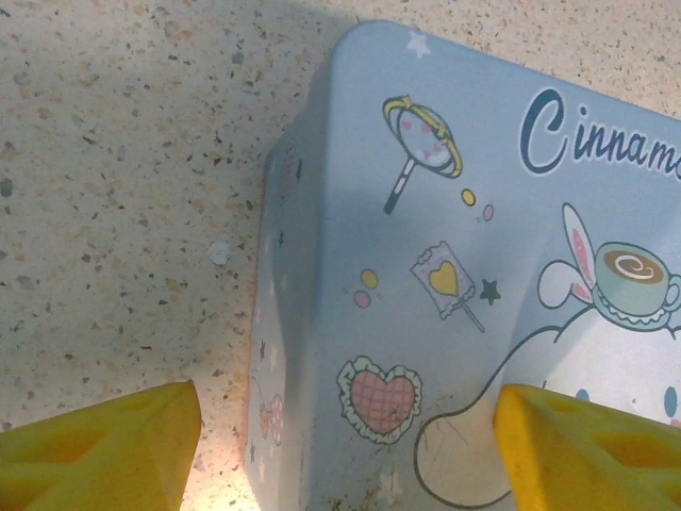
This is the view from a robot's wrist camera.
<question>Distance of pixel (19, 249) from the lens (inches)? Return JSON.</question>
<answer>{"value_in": 4.8}</answer>
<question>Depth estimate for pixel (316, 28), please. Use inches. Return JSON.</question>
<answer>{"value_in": 6.4}</answer>
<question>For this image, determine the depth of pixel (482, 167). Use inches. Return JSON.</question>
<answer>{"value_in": 3.7}</answer>
